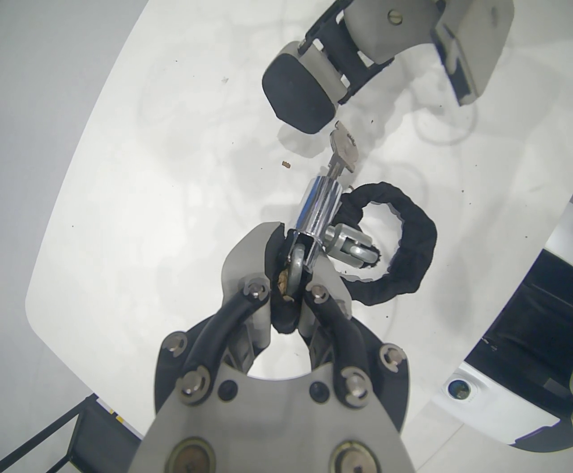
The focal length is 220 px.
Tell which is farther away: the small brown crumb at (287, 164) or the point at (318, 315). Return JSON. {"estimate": "small brown crumb at (287, 164)"}
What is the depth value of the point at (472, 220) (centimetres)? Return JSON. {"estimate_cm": 21.7}
